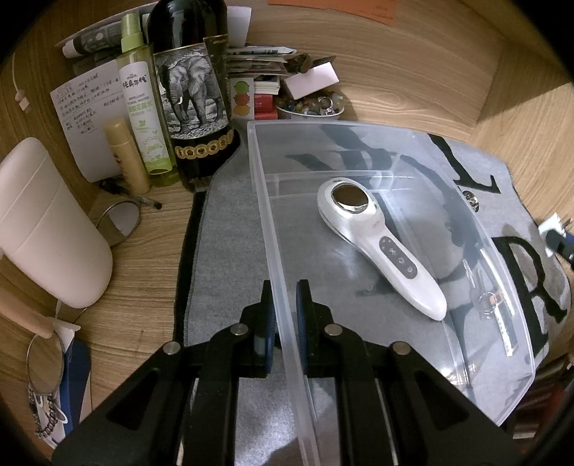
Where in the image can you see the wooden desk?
(144, 251)

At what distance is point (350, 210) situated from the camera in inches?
6.47

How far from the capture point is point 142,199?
0.728 feet

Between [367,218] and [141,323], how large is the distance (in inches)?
8.11

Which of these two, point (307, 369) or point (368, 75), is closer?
point (307, 369)

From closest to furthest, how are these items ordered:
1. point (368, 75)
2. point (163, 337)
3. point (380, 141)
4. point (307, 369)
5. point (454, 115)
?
1. point (307, 369)
2. point (163, 337)
3. point (380, 141)
4. point (368, 75)
5. point (454, 115)

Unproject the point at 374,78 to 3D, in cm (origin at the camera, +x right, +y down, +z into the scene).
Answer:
(15.7, -27.9, 30.5)

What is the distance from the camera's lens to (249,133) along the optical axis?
0.501 feet

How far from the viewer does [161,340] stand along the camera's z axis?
13.9 cm

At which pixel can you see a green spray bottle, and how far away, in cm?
(144, 108), 15.7 cm

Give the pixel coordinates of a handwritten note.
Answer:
(86, 115)

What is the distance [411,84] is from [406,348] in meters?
0.458

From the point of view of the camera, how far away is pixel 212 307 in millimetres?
152

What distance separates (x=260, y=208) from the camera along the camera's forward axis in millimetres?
111

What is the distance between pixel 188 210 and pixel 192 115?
0.100 metres

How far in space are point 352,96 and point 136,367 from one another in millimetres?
481

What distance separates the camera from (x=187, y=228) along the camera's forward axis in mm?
202

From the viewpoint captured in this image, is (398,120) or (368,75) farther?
(398,120)

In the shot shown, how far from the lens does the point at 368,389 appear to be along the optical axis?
0.048 m

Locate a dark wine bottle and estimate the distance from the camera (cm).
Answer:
(192,93), 14.0 cm

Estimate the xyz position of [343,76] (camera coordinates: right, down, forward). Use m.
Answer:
(0.096, -0.269, 0.304)
